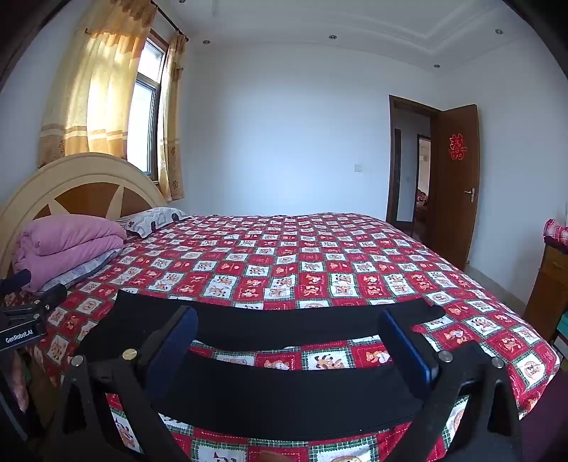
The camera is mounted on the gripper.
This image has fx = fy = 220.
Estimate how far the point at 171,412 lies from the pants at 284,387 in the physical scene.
0.19 metres
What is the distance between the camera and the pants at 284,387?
Looks like 0.30 metres.
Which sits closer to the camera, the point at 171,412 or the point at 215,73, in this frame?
The point at 171,412 is nearer the lens.
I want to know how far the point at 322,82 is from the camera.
Maybe 2.07 metres.
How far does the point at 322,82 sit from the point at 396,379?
It's about 2.82 metres.
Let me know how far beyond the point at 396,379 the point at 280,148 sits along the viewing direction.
My estimate is 2.06 metres.
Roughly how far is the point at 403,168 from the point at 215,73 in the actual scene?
Somewhere around 3.76 metres.
